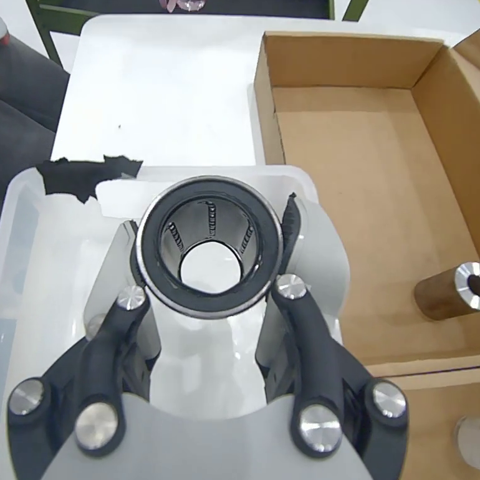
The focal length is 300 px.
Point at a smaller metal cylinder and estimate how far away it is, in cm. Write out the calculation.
Location: (463, 289)
Opposite edges: (452, 268), (461, 315)
Span in the image = √((461 - 452)² + (315 - 268)²) = 48 px
Actual span ≈ 3.8 cm
Depth = focal length × actual span / span in the image = 300 × 3.8 / 48 = 23.8 cm
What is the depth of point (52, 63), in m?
0.503
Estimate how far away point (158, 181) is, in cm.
20.0
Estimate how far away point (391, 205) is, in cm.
30.2
